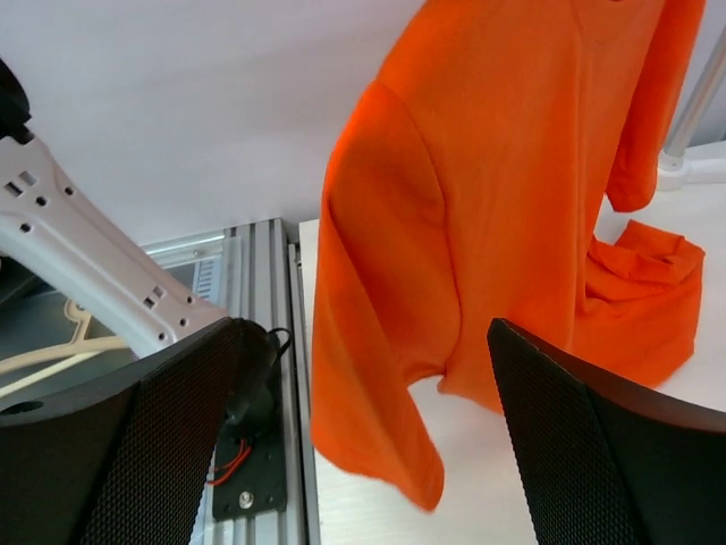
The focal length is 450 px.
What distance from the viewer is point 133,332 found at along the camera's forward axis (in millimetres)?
313

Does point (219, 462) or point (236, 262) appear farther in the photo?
point (236, 262)

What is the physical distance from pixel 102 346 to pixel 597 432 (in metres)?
0.591

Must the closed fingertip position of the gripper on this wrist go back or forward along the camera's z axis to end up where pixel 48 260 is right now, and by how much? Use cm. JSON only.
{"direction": "forward", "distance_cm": 12.4}

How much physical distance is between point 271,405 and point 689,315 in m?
0.452

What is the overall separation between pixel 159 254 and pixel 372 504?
1.522 feet

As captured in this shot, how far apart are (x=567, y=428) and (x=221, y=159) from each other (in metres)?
0.576

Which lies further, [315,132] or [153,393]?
[315,132]

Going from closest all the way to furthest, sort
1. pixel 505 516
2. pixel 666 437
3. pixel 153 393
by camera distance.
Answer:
pixel 666 437 → pixel 153 393 → pixel 505 516

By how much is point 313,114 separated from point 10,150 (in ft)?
1.177

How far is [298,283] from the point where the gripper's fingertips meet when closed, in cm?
46.3

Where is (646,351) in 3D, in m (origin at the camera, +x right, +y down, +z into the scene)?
(0.284, 0.078, 0.449)

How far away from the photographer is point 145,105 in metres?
0.509

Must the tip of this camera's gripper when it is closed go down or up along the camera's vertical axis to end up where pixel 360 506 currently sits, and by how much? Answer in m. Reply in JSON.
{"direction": "down", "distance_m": 0.195}

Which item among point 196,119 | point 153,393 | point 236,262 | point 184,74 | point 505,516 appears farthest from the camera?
point 236,262

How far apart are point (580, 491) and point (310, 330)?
1.523ft

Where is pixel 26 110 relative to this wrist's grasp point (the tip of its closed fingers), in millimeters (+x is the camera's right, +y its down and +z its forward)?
(-208, -118, 120)

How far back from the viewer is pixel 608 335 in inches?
17.96

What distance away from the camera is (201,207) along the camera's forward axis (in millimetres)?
634

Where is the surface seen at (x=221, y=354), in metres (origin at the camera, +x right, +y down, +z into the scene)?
(-0.044, 0.024, 0.134)

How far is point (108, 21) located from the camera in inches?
17.30

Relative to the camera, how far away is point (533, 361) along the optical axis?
0.110m

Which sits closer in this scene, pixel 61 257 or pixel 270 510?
pixel 61 257

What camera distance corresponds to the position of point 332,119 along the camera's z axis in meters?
0.569

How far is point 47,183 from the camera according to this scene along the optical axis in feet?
0.886

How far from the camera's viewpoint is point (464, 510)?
0.390 m

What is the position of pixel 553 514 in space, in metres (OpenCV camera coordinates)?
(0.042, 0.054, 0.099)
